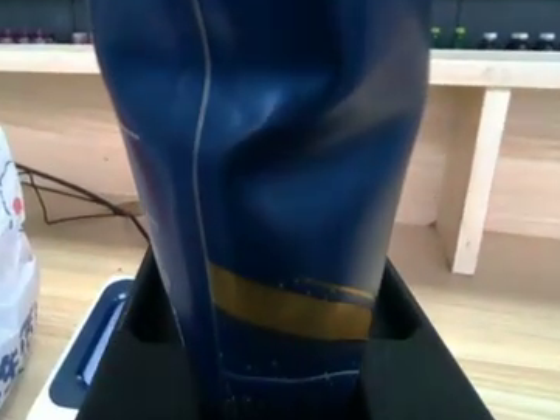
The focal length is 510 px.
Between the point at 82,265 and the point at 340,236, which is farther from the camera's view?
the point at 82,265

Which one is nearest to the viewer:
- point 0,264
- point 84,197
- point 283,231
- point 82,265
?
point 283,231

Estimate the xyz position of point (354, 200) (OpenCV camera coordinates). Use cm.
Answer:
(0.8, -0.1, 5.5)

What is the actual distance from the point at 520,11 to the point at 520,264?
1762mm

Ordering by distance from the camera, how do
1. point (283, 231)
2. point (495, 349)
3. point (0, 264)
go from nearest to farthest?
point (283, 231) → point (0, 264) → point (495, 349)

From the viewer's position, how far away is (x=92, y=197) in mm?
587

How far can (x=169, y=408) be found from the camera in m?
0.066

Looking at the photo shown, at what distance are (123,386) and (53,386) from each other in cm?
17.0

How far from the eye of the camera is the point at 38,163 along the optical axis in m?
0.612

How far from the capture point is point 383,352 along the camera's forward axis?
0.261 feet

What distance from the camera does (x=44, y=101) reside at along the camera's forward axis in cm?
57.7

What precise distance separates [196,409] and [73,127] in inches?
23.06

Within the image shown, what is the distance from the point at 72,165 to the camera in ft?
1.986

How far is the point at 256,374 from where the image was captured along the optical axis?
0.063 metres

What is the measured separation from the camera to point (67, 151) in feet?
1.964

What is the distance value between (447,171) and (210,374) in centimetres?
47.4

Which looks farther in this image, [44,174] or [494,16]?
[494,16]

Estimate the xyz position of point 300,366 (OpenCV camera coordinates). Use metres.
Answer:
(0.002, 0.019, 0.063)

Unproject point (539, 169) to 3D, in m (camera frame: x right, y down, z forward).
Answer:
(0.241, -0.038, 0.507)

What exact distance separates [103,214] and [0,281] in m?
0.287

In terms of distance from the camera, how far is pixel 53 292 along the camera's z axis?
405mm

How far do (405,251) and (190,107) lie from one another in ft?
1.566

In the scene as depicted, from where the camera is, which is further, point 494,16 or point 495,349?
point 494,16
